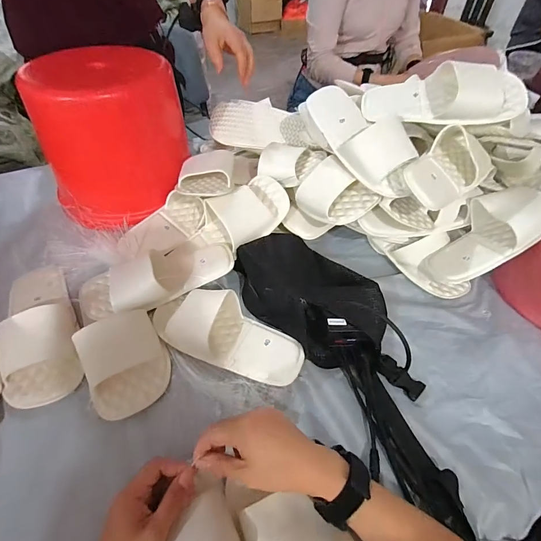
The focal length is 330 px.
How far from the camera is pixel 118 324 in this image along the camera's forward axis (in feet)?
1.515

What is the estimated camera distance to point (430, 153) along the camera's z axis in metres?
0.528

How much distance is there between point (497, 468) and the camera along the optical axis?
0.383 m

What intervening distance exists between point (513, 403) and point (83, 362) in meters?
0.562

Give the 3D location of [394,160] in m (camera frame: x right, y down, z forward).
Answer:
(0.188, -0.168, 0.503)

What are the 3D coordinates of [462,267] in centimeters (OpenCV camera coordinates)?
(29.5, -0.5, 50.9)

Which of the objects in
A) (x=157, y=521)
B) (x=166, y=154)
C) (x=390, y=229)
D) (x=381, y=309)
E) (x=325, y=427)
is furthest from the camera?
(x=166, y=154)

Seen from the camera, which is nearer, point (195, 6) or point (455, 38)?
point (195, 6)

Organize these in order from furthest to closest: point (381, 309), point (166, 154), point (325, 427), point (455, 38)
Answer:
point (455, 38) → point (166, 154) → point (381, 309) → point (325, 427)

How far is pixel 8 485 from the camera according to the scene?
35.3 cm

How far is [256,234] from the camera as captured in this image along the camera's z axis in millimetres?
560

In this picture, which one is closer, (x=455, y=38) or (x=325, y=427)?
(x=325, y=427)

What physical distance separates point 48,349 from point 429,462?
49.8 cm

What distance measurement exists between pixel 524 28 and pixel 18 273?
243.1cm

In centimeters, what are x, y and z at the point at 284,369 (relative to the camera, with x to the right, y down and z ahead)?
(1.9, 13.2, 43.6)

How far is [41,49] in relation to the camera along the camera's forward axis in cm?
69.1

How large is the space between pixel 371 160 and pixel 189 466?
471 millimetres

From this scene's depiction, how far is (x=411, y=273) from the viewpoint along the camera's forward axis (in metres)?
0.569

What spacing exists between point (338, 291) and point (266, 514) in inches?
11.57

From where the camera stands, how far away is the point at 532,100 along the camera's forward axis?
1.055 m

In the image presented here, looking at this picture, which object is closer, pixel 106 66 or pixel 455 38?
pixel 106 66

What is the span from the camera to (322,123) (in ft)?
1.766

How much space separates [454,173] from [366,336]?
11.94 inches
